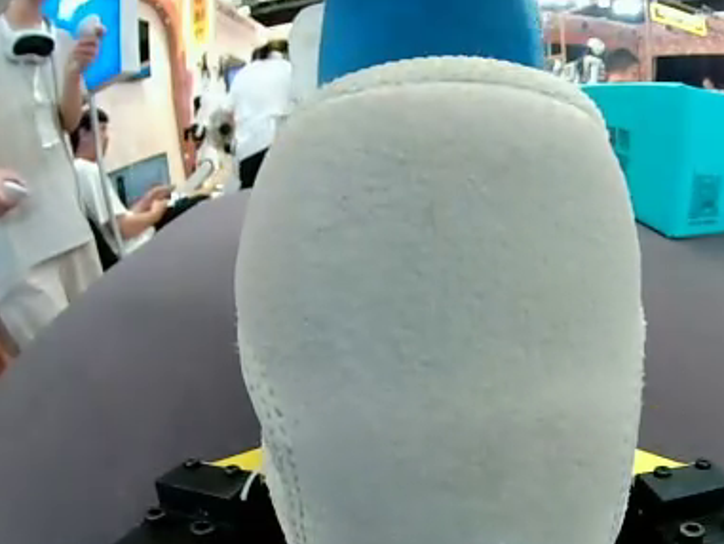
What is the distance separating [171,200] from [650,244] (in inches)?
76.62

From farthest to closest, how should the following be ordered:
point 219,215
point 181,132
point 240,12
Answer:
point 240,12 → point 181,132 → point 219,215

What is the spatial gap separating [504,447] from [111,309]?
408mm

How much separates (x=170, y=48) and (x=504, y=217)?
4.985 m

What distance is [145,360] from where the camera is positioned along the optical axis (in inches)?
9.57

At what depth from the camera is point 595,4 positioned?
4292 millimetres

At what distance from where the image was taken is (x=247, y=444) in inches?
6.28

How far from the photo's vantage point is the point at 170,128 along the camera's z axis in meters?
3.854

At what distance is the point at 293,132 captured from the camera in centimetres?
5.9

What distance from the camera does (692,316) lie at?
0.173 meters

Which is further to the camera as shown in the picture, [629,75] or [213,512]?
[629,75]

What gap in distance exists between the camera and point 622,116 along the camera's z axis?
320mm

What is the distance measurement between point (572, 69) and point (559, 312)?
17.233 feet

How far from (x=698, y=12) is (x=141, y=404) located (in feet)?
22.932

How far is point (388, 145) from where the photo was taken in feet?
0.170

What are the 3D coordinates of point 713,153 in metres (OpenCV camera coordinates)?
(0.297, -0.114, 0.239)

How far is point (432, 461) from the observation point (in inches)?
1.90

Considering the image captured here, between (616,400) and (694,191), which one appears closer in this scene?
(616,400)

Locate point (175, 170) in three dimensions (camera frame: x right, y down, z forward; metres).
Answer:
(-2.119, -1.128, 4.045)

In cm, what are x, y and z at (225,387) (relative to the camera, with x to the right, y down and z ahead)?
(-7.6, 5.9, 20.2)

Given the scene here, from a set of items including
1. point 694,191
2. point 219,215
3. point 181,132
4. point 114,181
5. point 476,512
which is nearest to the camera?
point 476,512

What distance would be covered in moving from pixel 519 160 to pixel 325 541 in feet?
0.210
